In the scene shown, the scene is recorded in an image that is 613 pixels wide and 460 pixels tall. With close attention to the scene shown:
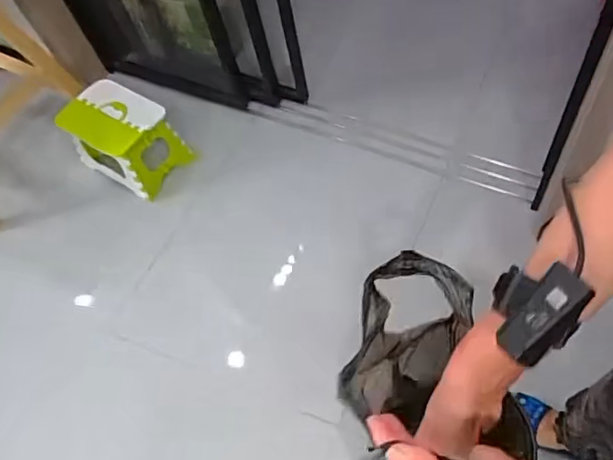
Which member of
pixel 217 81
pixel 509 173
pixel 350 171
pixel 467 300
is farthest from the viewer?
pixel 217 81

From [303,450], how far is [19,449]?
77.5cm

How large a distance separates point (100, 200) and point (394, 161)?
0.784 m

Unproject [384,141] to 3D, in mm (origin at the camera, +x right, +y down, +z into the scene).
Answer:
(238, -265, 1626)

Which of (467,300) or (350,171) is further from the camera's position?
(350,171)

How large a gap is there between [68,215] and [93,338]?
1.258 feet

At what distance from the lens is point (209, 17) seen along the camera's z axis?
165.2cm

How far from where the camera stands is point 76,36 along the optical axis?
173.6 cm

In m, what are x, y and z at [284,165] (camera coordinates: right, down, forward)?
(-0.052, -0.189, 1.639)

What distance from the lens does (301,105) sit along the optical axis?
1.710 metres

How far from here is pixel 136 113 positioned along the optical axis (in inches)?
59.46

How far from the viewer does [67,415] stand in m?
1.729

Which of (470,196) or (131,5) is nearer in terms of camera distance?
(470,196)

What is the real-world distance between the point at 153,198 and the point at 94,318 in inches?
16.50

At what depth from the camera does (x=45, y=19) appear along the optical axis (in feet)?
5.374

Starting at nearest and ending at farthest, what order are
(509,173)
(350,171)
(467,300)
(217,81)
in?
(467,300) < (509,173) < (350,171) < (217,81)

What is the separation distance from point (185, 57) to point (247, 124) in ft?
1.217

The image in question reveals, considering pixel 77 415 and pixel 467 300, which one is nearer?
pixel 467 300

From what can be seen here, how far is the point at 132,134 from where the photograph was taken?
146.8 cm

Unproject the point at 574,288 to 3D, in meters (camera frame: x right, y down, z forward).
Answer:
(0.176, 0.039, 0.339)

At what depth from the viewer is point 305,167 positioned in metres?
1.647

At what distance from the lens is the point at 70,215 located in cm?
159.8

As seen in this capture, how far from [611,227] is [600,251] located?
0.067 ft
